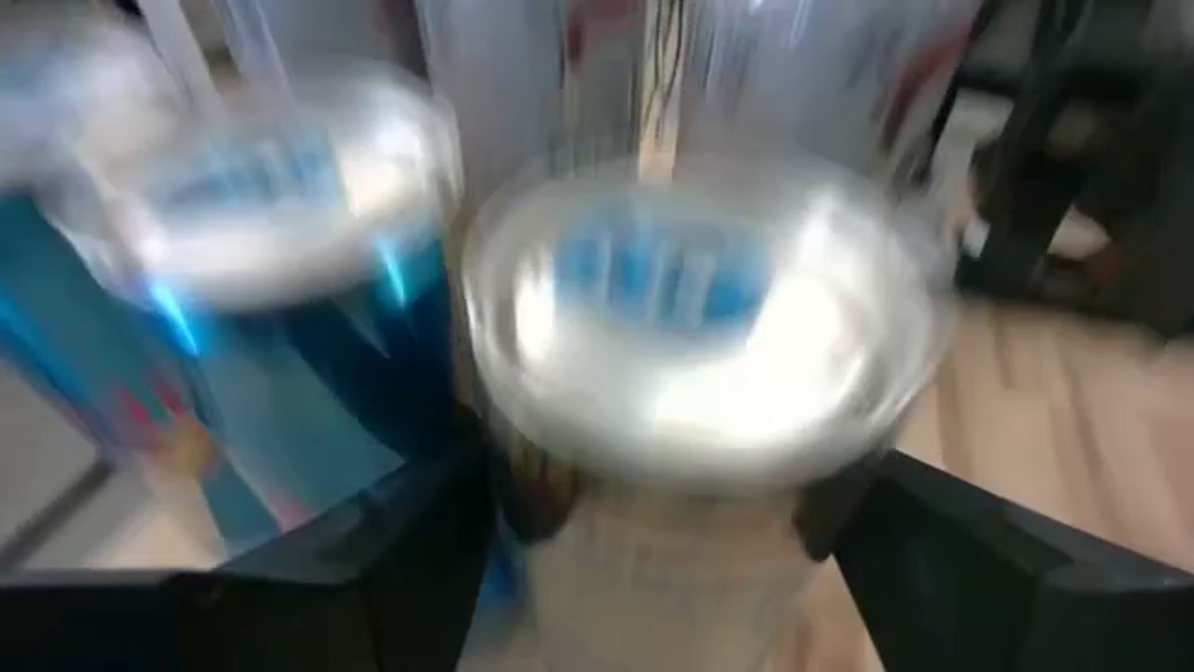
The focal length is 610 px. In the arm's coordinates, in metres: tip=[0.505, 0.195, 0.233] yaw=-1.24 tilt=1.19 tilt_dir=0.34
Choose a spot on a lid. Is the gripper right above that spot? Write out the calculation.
Lid: at (700, 336)
Where the gripper would land: (658, 447)
Offset right in the picture ≈ 0.004 m
Offset up in the picture ≈ -0.006 m (measured in the arm's xy plane; from this camera angle, the point appears above the landing spot)
Picture right, in the arm's axes = (cos(yaw), sin(yaw)) = (cos(-1.24), sin(-1.24)) = (0.325, -0.946)
Picture up, in the arm's axes = (-sin(yaw), cos(yaw)) = (0.946, 0.325)
Move = offset right · picture right + offset up · picture up = 0.004 · (0.325, -0.946) + (-0.006) · (0.946, 0.325) = (-0.004, -0.006) m
Goal = tip + move = (0.505, 0.195) + (-0.004, -0.006) = (0.501, 0.189) m
Distance to move = √((-0.004)² + (-0.006)²) = 0.007 m
Lined up (within 0.02 m)? 0.007 < 0.02, so yes
